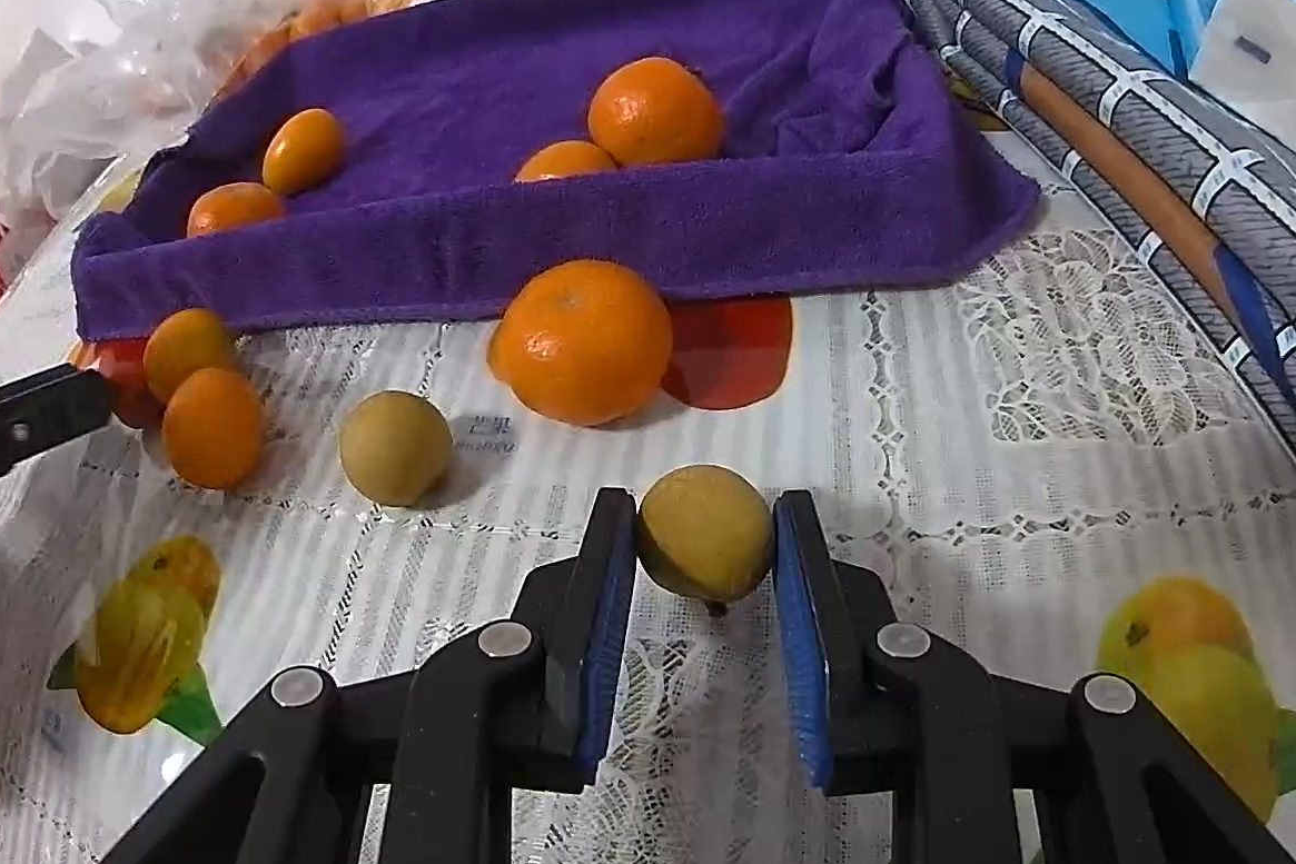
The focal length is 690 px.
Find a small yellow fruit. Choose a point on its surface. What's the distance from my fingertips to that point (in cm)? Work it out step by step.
Where the fingertips would meet: pixel (709, 525), depth ~ 12.9 cm
Small yellow fruit: pixel (705, 542), depth ~ 10.5 cm
Ahead = object depth - fingertip depth = 10.5 - 12.9 = -2.4 cm
Right of the fingertips ~ -0.1 cm
Down from the fingertips ~ -0.4 cm
Distance = sqrt(ahead**2 + right**2 + down**2) = sqrt((-2.4)**2 + (-0.1)**2 + (-0.4)**2) = 2.4 cm
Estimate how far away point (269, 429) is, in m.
0.175
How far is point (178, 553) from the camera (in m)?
0.145
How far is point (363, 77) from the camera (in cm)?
33.1
